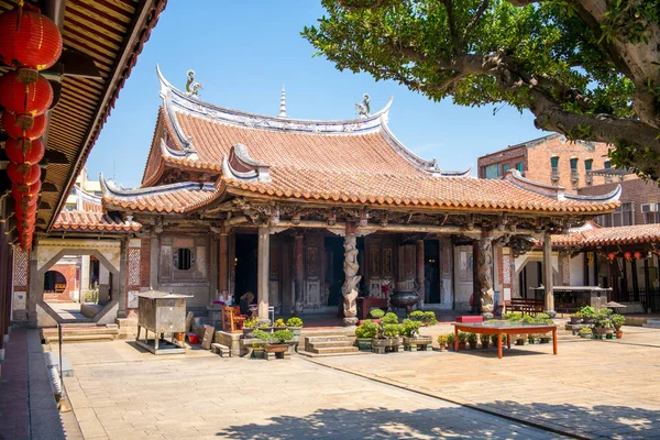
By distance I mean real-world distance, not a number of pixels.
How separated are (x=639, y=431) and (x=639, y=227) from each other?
695 inches

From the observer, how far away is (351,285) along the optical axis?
547 inches

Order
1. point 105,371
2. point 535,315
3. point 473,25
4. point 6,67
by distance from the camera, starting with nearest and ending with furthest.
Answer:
point 6,67 → point 473,25 → point 105,371 → point 535,315

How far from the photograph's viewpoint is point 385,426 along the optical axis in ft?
22.0

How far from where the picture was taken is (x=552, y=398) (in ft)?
26.7

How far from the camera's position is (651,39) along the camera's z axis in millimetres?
3912

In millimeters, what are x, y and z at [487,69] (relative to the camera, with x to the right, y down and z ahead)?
(1449, -1378, 5703)

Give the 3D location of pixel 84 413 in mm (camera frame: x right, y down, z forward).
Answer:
(-2927, 2298, 7398)

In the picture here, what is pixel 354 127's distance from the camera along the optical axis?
76.0 feet

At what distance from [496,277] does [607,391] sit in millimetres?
10458

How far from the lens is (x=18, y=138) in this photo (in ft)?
13.1

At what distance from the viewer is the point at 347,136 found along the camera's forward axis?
75.0ft

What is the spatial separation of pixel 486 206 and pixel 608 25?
10.7m

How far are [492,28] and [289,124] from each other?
630 inches

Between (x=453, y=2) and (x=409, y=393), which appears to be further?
(x=409, y=393)

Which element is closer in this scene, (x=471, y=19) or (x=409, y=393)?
(x=471, y=19)

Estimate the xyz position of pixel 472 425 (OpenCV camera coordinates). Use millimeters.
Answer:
(1558, 2244, 6797)

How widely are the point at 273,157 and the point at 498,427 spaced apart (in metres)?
14.0

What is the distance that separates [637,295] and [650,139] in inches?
828

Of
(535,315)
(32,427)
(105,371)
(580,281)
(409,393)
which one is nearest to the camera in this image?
(32,427)

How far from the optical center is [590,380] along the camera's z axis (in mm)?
9555

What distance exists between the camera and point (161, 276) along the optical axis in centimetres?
1587

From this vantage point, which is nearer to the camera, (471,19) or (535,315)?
(471,19)
